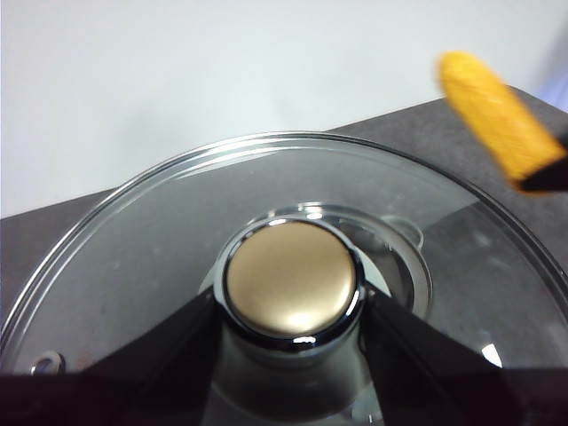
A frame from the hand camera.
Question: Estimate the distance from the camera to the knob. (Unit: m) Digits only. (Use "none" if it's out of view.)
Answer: 0.11

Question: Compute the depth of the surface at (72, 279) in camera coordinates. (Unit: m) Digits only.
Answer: 0.24

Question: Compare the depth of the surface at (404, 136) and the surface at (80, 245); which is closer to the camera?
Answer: surface at (80, 245)

